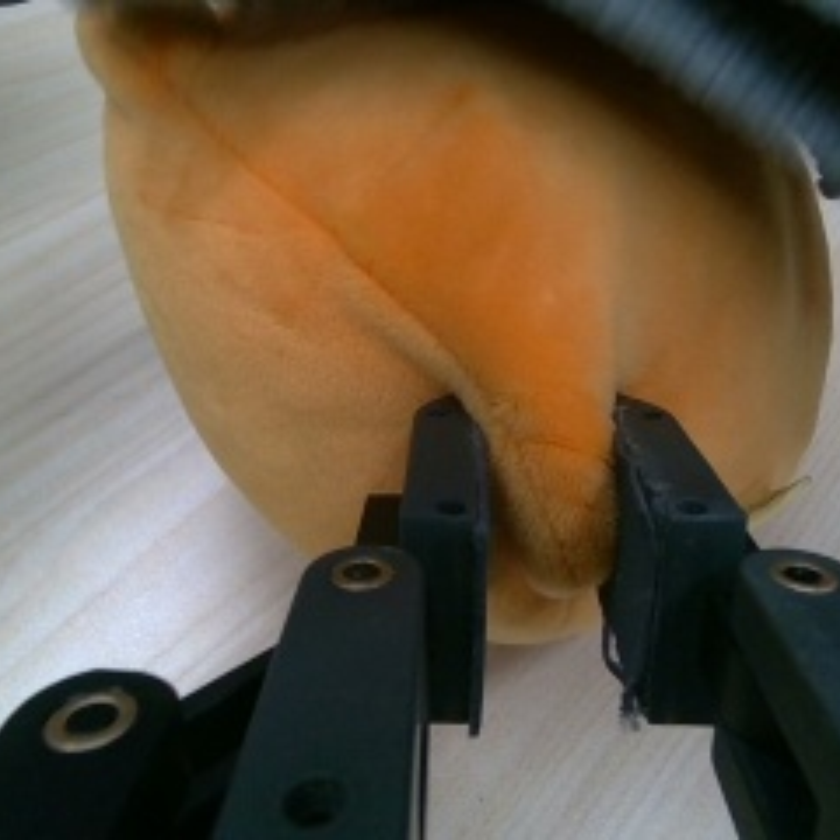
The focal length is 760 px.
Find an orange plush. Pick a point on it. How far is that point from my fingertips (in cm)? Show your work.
Where the fingertips would meet: at (541, 463), depth ≈ 11.2 cm
Orange plush: at (432, 211), depth ≈ 8.8 cm
Ahead = object depth - fingertip depth = 8.8 - 11.2 = -2.4 cm
Right of the fingertips ≈ -1.5 cm
Down from the fingertips ≈ -3.1 cm
Total distance = sqrt(ahead^2 + right^2 + down^2) = sqrt((-2.4)^2 + (-1.5)^2 + (-3.1)^2) = 4.2 cm
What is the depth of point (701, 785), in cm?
15.4
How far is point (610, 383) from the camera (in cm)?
9.3
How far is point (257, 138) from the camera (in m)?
0.091
